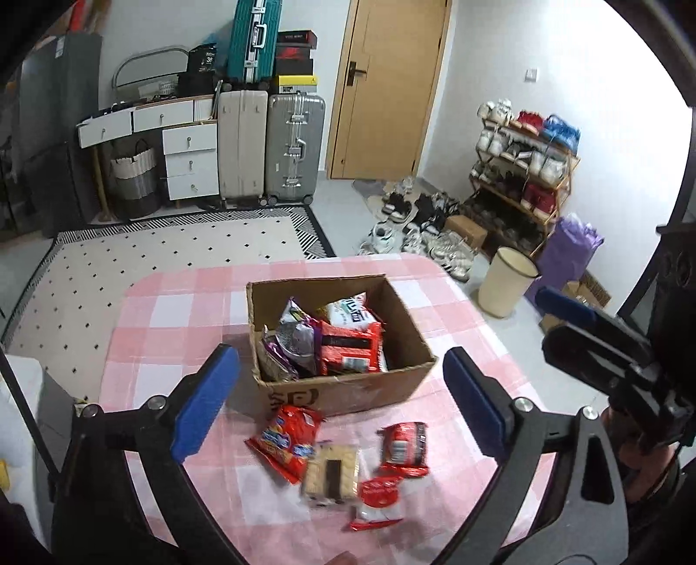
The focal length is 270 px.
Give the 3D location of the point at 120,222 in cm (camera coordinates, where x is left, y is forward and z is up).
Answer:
(196.0, 165.4, 48.1)

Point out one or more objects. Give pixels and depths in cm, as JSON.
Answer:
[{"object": "cardboard box", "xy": [349, 392], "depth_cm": 32.4}, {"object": "red-and-black wafer pack", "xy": [404, 443], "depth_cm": 32.9}, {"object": "red biscuit bag", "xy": [284, 441], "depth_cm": 28.9}, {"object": "table", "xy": [181, 311], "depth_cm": 48.1}, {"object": "red-and-white sachet", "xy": [378, 501], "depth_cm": 26.7}]

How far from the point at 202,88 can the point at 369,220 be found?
1832 millimetres

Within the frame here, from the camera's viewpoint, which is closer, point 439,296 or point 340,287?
point 340,287

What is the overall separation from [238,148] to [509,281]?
231.2cm

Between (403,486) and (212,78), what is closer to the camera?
(403,486)

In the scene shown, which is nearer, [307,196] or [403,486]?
[403,486]

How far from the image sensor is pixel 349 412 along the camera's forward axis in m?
0.380

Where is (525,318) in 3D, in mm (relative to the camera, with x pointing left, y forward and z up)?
(-1415, 1777, -321)

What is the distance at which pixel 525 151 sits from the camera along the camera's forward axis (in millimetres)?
1945

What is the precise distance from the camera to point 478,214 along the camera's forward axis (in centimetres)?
257.1

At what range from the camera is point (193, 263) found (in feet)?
4.801

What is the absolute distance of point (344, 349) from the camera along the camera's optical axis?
0.357 meters

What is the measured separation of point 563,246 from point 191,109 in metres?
3.063

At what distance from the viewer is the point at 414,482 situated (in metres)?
0.309

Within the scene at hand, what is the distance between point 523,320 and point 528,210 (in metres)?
1.013

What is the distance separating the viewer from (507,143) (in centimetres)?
213.5

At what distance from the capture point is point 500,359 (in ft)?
1.784
